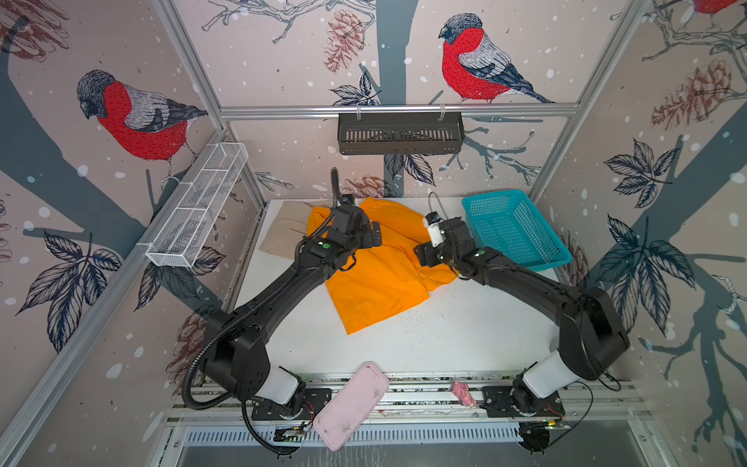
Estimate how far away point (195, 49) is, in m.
0.808
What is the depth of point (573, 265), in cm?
99.9
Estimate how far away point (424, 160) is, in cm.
113.5
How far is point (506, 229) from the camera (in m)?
1.127
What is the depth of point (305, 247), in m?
0.587
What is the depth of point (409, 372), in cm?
80.7
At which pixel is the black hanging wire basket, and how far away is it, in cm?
(442, 132), 95.3 cm
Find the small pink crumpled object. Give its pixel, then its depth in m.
(462, 391), 0.732 m
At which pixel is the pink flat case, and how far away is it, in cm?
(338, 423), 68.6 cm
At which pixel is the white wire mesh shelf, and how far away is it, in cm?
(177, 243), 70.6 cm
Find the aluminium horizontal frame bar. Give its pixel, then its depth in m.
(510, 111), 0.952 m
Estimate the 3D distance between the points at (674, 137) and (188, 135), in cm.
124.0
